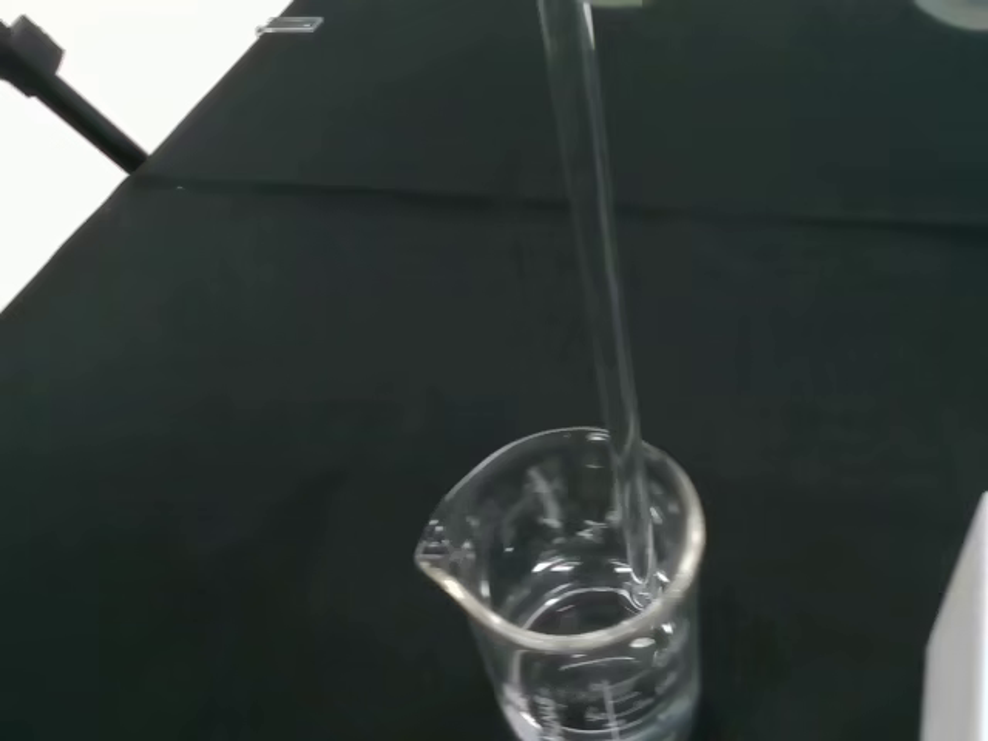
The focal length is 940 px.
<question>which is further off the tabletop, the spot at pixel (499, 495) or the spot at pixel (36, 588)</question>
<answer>spot at pixel (499, 495)</answer>
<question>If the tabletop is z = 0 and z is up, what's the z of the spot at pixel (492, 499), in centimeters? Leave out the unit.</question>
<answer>8.4</answer>
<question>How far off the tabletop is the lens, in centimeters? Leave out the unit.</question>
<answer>29.9</answer>
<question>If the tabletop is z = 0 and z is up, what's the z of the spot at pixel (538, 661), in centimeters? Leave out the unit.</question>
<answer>8.5</answer>
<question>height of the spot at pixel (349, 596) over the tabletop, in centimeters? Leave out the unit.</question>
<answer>0.0</answer>
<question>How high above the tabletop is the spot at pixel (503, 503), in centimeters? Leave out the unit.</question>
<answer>8.0</answer>
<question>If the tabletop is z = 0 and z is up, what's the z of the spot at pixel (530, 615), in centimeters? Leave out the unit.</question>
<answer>2.8</answer>
